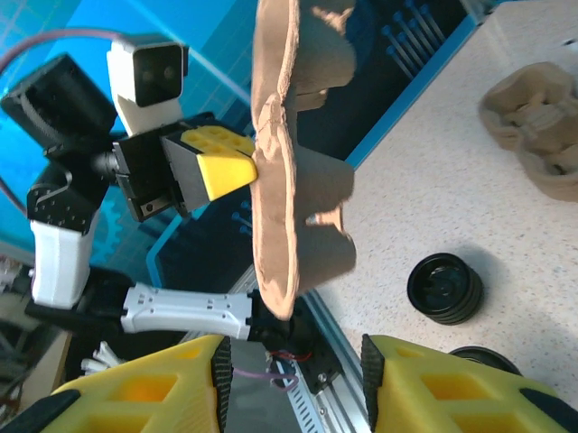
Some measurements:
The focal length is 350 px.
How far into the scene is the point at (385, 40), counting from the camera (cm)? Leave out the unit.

77.7

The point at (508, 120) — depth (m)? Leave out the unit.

0.520

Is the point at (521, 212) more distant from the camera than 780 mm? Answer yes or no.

no

